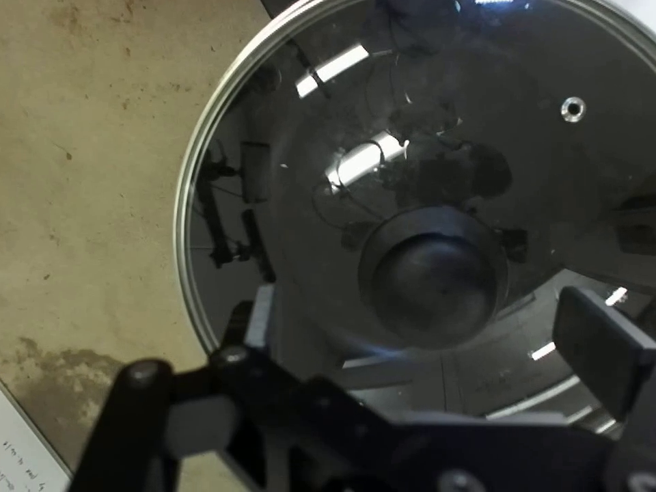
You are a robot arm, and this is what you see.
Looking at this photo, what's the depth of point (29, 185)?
Estimated at 4.4 ft.
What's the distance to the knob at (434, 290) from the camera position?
The camera is 0.6 ft from the knob at (434, 290).
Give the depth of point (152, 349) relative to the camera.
4.7 ft, roughly.
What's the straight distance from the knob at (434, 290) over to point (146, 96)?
It's about 3.9 ft.
